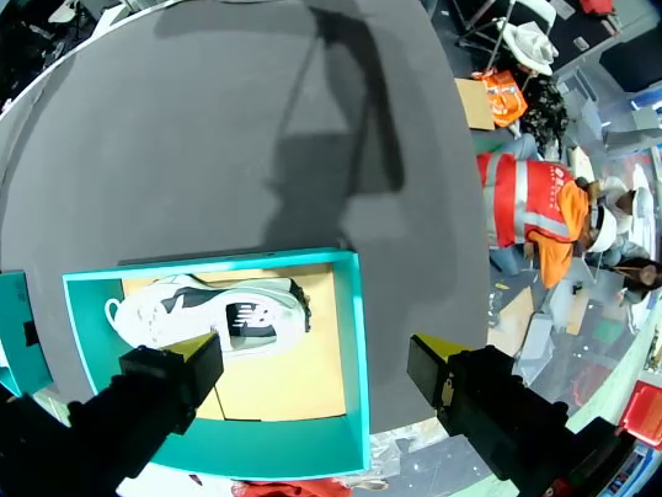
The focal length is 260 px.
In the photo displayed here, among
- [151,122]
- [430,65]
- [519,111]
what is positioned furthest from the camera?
[519,111]

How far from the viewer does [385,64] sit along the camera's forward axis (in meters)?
0.381

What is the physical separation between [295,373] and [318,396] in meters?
0.058

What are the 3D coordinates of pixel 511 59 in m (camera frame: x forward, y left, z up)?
(1.169, -1.332, 1.372)

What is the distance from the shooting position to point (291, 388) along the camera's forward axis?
36.9 centimetres

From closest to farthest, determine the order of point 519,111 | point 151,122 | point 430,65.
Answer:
point 151,122 < point 430,65 < point 519,111

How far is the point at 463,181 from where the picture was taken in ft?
1.327

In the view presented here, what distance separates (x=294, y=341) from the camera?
294 millimetres

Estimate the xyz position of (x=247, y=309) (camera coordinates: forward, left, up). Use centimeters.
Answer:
(31.5, 10.6, -7.8)

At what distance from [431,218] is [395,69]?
281 millimetres

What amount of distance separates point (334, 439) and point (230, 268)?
0.998ft

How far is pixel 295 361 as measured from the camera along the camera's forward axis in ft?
1.212

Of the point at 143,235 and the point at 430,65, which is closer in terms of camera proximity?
the point at 143,235

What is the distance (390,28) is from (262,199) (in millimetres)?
438

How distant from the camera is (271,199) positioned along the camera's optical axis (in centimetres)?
36.6

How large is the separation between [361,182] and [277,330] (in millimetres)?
240

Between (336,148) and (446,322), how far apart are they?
0.341 m

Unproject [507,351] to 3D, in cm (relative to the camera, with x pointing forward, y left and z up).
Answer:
(129.1, -113.0, -66.1)

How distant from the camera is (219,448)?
0.932 ft

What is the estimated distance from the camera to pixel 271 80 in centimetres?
35.8

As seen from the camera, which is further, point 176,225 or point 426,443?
point 426,443

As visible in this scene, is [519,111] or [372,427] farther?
[519,111]

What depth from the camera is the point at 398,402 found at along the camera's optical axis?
0.401 meters
